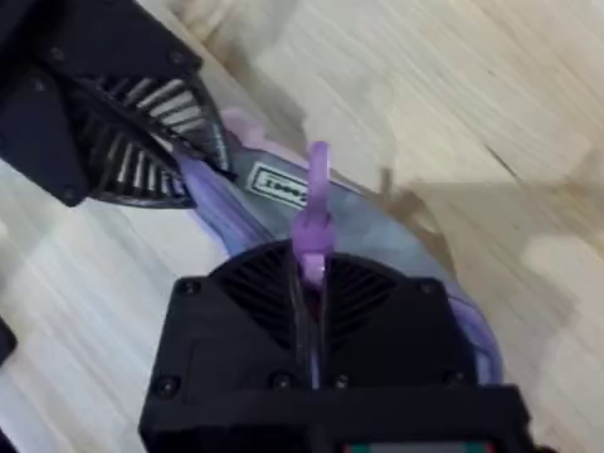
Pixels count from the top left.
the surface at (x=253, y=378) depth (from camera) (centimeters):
12
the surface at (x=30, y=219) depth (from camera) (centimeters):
39
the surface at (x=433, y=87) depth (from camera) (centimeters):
31
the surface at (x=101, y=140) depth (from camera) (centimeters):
20
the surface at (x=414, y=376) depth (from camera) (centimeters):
12
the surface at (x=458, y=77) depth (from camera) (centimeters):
30
